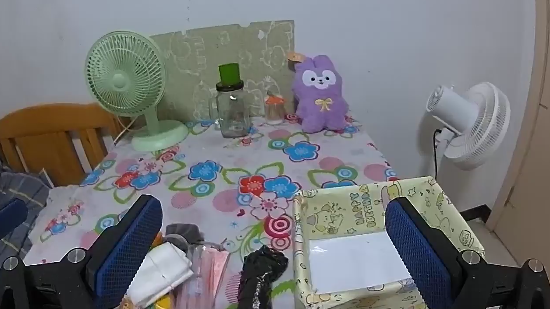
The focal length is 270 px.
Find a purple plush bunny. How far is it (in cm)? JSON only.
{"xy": [322, 107], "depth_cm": 68.8}
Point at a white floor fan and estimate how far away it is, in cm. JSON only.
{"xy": [476, 119], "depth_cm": 64.5}
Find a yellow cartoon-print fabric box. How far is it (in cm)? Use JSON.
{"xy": [352, 209], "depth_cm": 33.5}
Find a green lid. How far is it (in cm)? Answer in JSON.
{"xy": [230, 75], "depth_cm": 66.5}
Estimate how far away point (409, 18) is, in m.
0.735
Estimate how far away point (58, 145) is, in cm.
82.3
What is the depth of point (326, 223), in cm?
34.3
